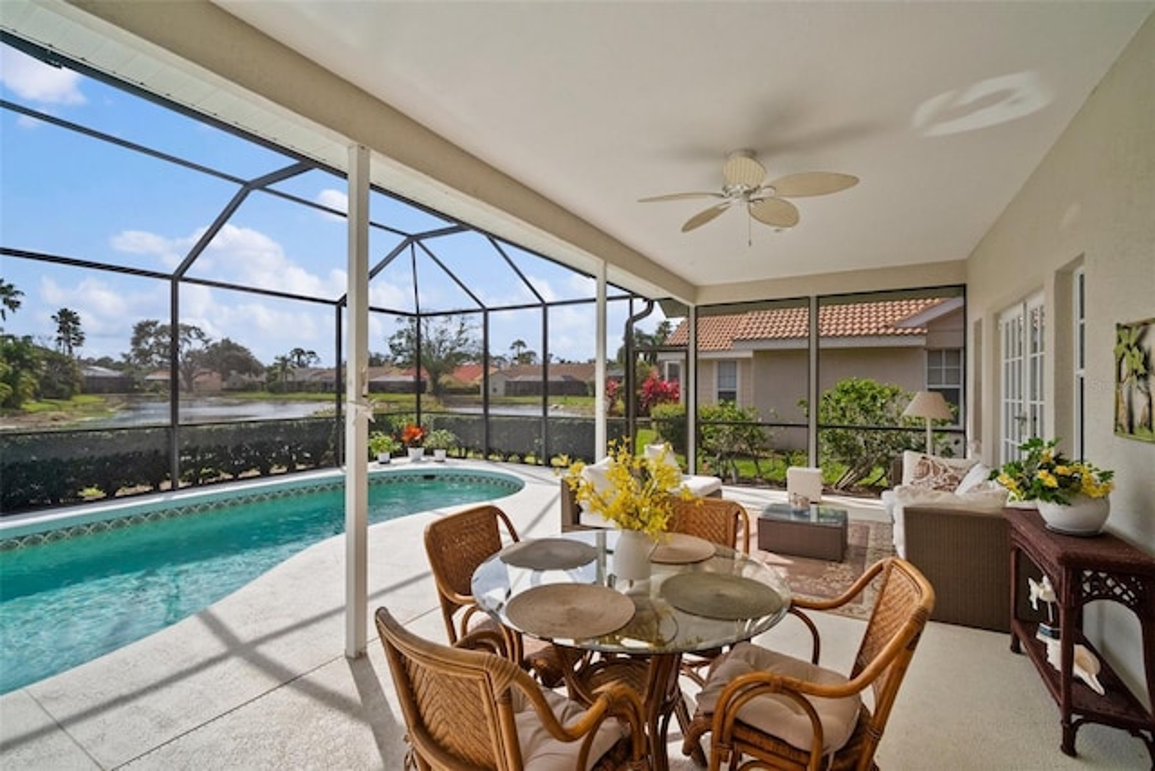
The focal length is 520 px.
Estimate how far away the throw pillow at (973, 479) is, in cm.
426.0
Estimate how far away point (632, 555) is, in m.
2.00
